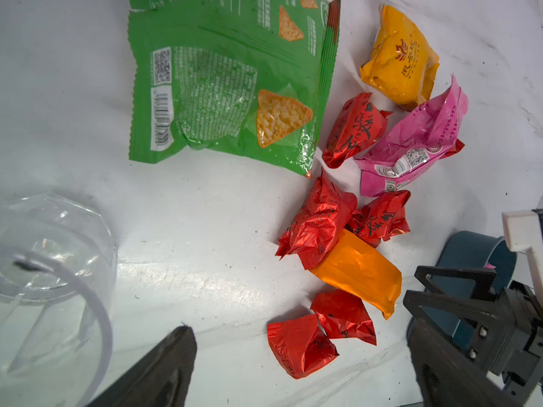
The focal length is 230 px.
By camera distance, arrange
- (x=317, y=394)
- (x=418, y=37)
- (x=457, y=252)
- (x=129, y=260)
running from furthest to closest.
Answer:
(x=457, y=252) → (x=317, y=394) → (x=418, y=37) → (x=129, y=260)

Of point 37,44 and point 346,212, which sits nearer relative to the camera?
point 37,44

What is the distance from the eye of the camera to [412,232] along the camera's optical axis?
0.33 metres

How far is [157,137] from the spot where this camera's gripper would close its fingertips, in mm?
117

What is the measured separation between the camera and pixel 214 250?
19.8 cm

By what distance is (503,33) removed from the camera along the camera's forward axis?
0.31 metres

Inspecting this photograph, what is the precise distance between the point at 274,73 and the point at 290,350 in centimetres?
23.0

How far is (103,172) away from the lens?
15.2 cm

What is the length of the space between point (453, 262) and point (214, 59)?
428mm

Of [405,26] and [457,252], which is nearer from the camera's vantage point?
[405,26]

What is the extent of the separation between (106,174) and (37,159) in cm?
3.0

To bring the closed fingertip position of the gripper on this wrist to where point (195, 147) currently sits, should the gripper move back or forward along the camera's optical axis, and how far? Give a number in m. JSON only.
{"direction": "forward", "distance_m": 0.057}

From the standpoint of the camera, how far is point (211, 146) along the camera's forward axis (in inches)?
6.36

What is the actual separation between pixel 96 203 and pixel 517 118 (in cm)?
65.2

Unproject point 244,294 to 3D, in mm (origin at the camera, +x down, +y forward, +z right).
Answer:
(82, 222, -24)

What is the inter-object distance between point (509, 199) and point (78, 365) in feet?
2.47

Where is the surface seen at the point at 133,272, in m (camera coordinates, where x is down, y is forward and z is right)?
(0.047, 0.175, -0.099)

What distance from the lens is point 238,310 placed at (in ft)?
0.73

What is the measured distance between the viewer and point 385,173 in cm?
21.2

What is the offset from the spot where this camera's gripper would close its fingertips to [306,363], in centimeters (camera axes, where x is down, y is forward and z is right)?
(10.6, 14.1, 2.9)

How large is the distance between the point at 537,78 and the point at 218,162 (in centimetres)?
62.9

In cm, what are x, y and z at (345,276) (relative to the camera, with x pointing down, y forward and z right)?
(7.0, 22.7, 7.7)

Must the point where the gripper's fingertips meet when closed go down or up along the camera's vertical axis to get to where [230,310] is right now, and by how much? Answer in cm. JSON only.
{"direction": "down", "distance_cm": 4.5}

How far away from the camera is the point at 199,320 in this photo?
0.680 ft

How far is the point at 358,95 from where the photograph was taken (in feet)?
0.67

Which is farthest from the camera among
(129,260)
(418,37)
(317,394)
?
(317,394)

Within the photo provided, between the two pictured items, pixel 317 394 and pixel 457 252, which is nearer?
pixel 317 394
